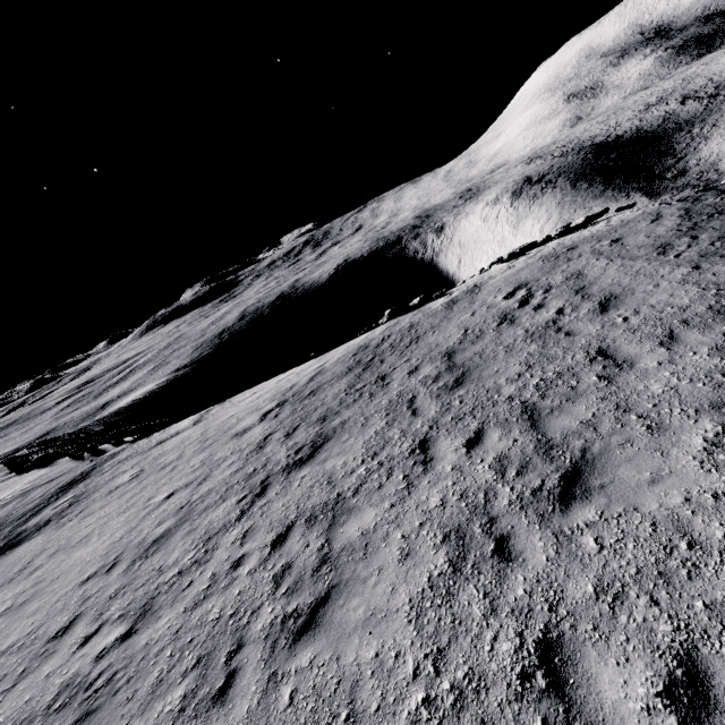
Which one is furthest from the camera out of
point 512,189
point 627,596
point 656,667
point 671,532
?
point 512,189

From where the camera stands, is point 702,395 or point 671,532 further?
point 702,395

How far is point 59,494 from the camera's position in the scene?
53.3 ft

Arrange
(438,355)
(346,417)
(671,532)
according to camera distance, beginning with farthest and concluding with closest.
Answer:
(438,355), (346,417), (671,532)

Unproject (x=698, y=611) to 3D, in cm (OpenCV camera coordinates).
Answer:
(316, 234, 341)

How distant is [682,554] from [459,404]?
458 centimetres

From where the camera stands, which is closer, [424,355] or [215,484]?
[215,484]

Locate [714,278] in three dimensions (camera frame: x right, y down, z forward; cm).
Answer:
(775, -186, 799)

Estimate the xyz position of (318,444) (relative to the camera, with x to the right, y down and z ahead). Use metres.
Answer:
(-1.14, 2.14, 9.44)

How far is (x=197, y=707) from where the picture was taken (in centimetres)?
478

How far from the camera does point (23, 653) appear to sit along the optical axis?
745 centimetres

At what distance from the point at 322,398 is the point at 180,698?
26.2 feet

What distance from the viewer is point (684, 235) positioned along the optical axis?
35.3 ft

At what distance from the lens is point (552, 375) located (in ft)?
24.7

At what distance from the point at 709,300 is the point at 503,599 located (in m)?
7.43

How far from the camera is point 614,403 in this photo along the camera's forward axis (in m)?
6.09

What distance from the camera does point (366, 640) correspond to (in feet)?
14.9

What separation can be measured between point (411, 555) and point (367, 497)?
1660 mm

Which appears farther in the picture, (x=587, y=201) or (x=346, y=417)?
(x=587, y=201)

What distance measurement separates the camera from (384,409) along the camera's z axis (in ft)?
31.1

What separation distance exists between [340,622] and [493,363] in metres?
6.49

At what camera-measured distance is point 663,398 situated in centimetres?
574

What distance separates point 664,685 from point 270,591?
506 cm
